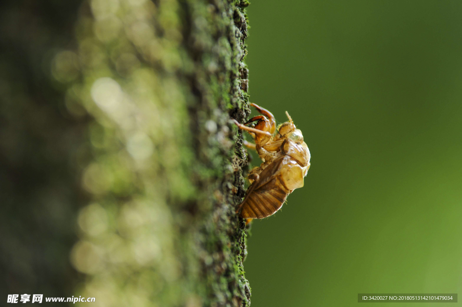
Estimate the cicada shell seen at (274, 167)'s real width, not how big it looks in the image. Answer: The cicada shell seen at (274, 167) has a width of 1.6cm.
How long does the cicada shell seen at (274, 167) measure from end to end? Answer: The object referred to as the cicada shell seen at (274, 167) is roughly 2.7cm long.
